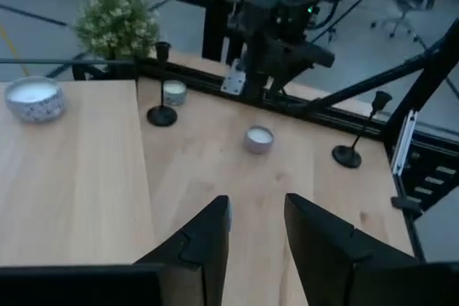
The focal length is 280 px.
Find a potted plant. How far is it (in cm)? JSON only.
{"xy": [116, 29], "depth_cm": 54.6}
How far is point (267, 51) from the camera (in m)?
0.448
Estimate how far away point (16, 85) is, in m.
0.344
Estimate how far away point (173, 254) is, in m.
0.062
